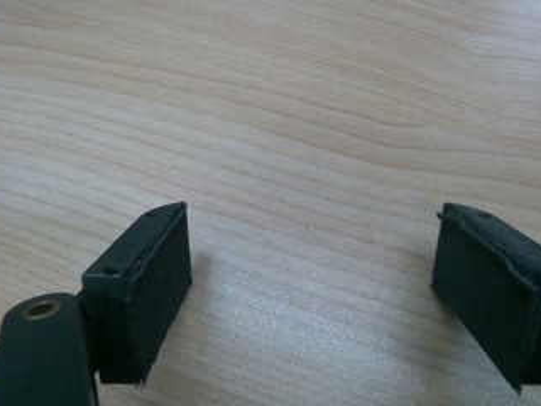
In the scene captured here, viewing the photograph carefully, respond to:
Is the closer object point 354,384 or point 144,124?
point 354,384

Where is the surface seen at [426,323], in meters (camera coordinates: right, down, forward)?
(0.043, 0.033, 0.099)

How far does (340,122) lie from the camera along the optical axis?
13.2 centimetres

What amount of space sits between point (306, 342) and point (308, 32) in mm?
125

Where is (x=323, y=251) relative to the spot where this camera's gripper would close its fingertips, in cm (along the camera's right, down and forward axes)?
(0.4, 0.8, -0.2)

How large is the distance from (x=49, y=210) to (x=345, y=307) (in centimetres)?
9.6

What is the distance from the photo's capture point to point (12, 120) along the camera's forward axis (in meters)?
0.136

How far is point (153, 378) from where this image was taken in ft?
0.313

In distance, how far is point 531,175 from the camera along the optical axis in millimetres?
119

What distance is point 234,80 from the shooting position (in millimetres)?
144

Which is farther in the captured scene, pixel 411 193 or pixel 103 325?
pixel 411 193

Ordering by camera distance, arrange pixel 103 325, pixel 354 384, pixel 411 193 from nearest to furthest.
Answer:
pixel 103 325 → pixel 354 384 → pixel 411 193

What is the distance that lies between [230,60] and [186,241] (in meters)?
0.090

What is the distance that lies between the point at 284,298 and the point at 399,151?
0.210 ft

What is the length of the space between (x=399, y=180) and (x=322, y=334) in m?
0.056

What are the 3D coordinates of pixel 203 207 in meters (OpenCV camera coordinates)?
(-0.021, 0.001, 0.118)

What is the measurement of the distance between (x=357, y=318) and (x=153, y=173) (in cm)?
7.9

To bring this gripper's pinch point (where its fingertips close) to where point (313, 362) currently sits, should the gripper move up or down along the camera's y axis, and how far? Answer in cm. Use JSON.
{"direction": "down", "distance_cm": 3.5}

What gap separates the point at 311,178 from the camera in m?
0.121

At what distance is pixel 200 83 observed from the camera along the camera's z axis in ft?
0.469

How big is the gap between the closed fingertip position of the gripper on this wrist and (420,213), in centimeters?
3.5

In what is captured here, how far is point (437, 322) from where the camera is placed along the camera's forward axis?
0.099 metres

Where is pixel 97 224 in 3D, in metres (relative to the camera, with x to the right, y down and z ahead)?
(-0.054, 0.007, 0.116)

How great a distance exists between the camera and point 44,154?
0.422 ft

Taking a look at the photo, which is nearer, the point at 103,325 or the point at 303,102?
the point at 103,325

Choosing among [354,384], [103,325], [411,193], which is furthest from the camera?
[411,193]

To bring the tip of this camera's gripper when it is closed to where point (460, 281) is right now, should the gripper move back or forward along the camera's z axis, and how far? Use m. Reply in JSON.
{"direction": "back", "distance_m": 0.034}
